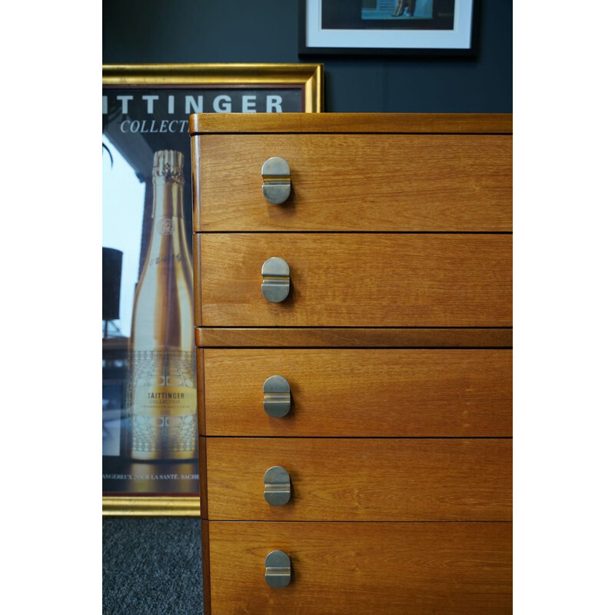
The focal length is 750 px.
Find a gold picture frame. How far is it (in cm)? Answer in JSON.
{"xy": [136, 152], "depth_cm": 151.7}
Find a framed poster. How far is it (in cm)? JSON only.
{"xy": [161, 267], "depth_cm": 152.4}
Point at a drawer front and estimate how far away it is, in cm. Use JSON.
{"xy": [358, 183], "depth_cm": 110.3}
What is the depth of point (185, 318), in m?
1.525
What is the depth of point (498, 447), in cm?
111.8
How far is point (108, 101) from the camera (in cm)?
151.7
